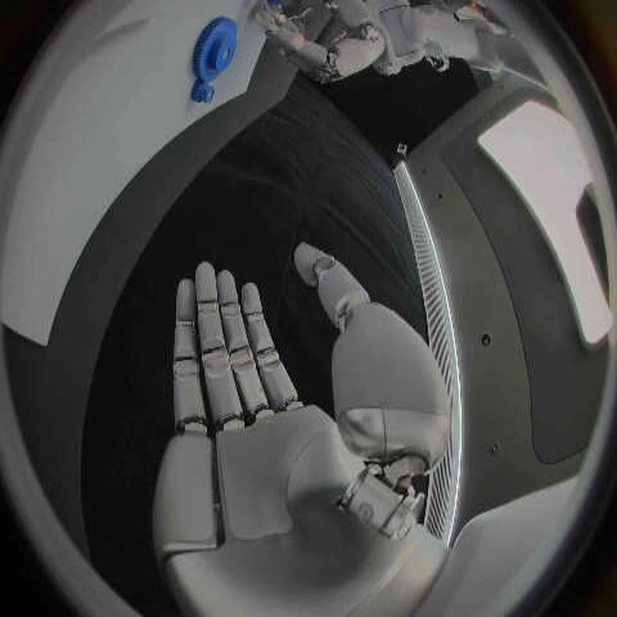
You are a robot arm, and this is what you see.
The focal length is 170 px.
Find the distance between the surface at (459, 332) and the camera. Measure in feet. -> 3.5 ft
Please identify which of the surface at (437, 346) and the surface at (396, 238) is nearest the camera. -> The surface at (437, 346)
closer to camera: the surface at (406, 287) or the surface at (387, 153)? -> The surface at (406, 287)
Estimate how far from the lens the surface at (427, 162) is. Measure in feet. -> 5.6 ft
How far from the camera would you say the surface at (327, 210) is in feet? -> 3.1 ft
